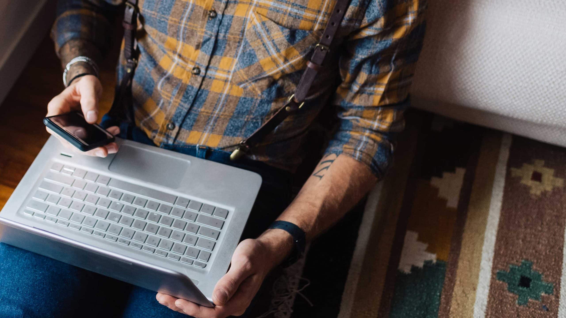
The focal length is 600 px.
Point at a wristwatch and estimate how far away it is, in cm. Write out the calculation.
Position in the image: (295, 240)
Opposite edges: (286, 221), (297, 260)
Size in pixels = √((297 − 286)² + (260 − 221)²) = 41 px
Physical size ≈ 6.2 cm
Depth = focal length × physical size / size in pixels = 600 × 6.2 / 41 = 90.7 cm
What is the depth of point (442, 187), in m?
1.273
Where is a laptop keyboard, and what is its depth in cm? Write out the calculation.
Position in the image: (129, 215)
Opposite edges: (35, 190), (217, 237)
Size in pixels = √((217 − 35)² + (237 − 190)²) = 188 px
Physical size ≈ 27.2 cm
Depth = focal length × physical size / size in pixels = 600 × 27.2 / 188 = 86.8 cm
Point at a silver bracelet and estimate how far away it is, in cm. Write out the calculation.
Position in the image: (79, 60)
Opposite edges: (63, 73), (94, 61)
Size in pixels = √((94 − 63)² + (73 − 61)²) = 33 px
Physical size ≈ 5.6 cm
Depth = focal length × physical size / size in pixels = 600 × 5.6 / 33 = 101.8 cm
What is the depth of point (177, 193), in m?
0.897
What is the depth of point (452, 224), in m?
1.219
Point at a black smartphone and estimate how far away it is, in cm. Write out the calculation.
Position in the image: (79, 130)
Opposite edges: (43, 118), (111, 142)
Size in pixels = √((111 − 43)² + (142 − 118)²) = 72 px
Physical size ≈ 10.7 cm
Depth = focal length × physical size / size in pixels = 600 × 10.7 / 72 = 89.2 cm
